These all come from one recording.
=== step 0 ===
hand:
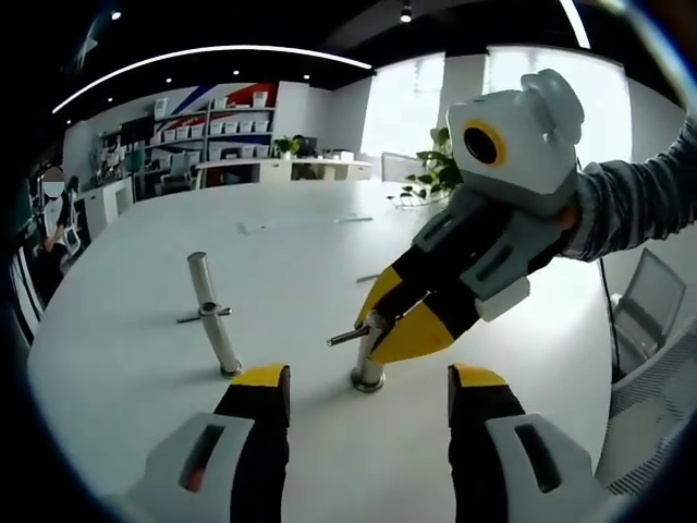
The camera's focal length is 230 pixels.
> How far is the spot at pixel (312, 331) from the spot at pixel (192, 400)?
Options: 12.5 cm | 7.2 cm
12.5 cm
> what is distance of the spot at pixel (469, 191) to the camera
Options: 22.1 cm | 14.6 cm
14.6 cm
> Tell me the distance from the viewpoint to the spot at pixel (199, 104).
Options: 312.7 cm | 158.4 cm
312.7 cm
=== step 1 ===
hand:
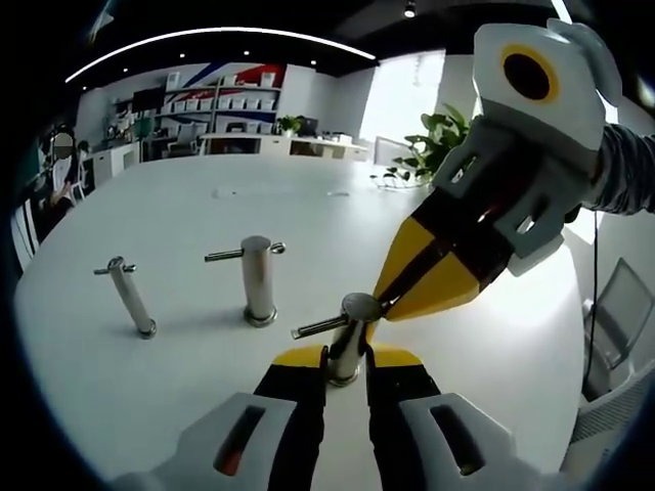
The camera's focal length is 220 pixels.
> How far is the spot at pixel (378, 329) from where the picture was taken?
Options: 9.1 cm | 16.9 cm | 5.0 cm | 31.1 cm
16.9 cm
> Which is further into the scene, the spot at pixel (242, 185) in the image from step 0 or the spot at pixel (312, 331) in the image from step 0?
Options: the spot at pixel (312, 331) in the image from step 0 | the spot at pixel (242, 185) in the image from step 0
the spot at pixel (242, 185) in the image from step 0
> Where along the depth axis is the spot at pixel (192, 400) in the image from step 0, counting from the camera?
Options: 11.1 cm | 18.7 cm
11.1 cm
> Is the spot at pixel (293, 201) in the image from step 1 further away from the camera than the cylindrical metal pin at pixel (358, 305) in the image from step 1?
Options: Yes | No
Yes
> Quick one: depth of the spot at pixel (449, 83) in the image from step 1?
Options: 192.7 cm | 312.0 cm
192.7 cm
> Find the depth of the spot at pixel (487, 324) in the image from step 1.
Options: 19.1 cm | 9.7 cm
19.1 cm
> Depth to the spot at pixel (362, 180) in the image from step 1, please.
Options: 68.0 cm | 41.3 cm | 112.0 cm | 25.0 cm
68.0 cm
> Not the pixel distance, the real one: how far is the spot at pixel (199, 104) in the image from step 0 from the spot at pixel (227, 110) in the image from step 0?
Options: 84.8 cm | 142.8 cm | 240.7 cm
84.8 cm
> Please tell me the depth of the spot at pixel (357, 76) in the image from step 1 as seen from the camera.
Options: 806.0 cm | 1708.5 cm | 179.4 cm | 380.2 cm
380.2 cm
